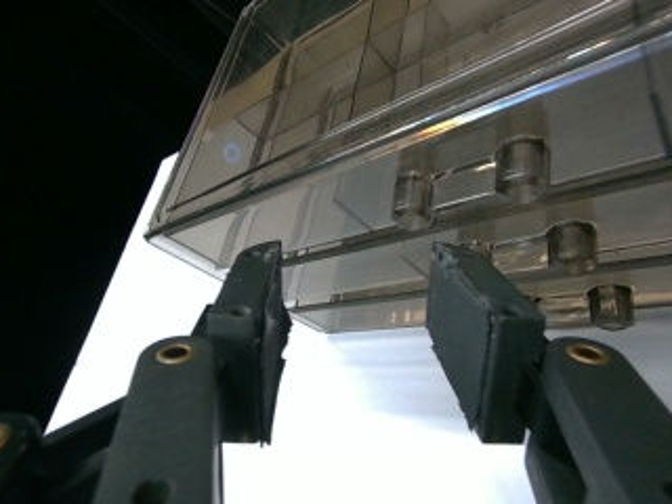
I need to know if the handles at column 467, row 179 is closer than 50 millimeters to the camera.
no

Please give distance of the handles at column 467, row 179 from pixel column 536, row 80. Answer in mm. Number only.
29

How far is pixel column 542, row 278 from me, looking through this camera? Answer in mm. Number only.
134

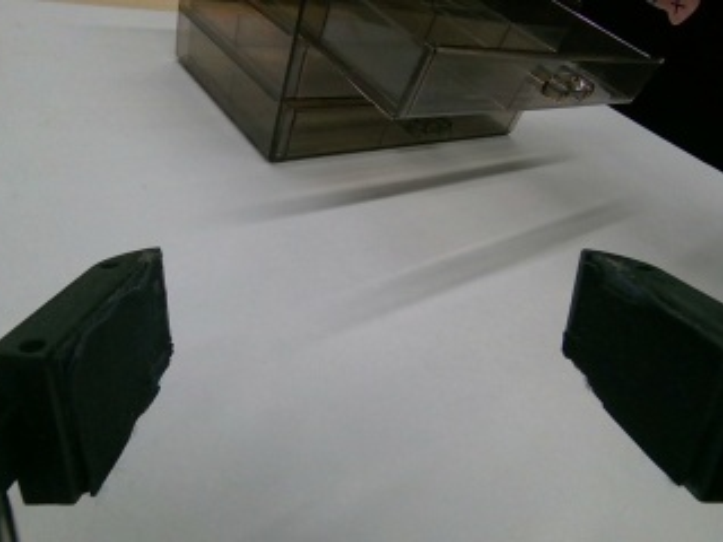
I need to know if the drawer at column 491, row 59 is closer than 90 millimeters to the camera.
no

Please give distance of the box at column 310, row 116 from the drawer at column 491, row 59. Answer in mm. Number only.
102

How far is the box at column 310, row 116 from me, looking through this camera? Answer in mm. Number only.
267

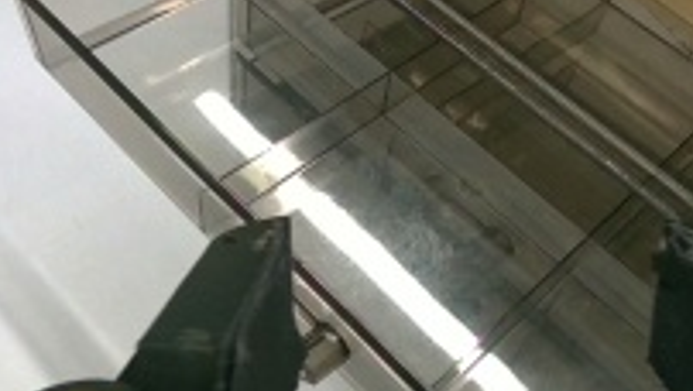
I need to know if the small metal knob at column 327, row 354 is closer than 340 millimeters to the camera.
yes

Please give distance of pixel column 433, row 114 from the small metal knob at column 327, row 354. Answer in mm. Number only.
86

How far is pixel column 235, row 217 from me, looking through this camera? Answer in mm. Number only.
169

